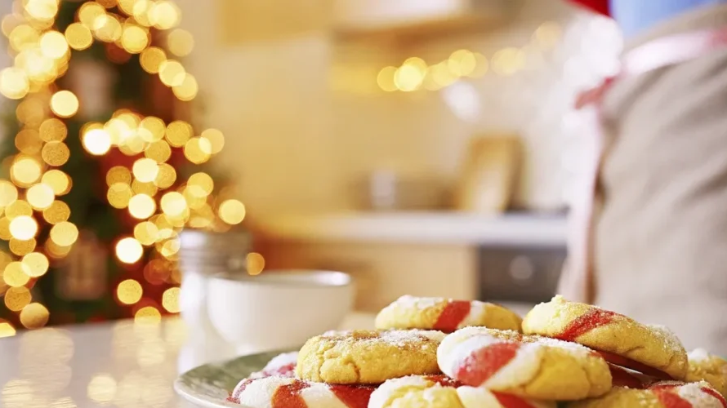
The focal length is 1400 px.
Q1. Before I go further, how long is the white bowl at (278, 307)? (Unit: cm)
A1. 9.6 cm

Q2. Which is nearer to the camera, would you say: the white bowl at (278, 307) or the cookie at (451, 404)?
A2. The cookie

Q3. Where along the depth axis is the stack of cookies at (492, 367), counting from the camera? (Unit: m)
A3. 0.602 m

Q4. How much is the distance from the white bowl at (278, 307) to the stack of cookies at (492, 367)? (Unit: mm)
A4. 345 mm

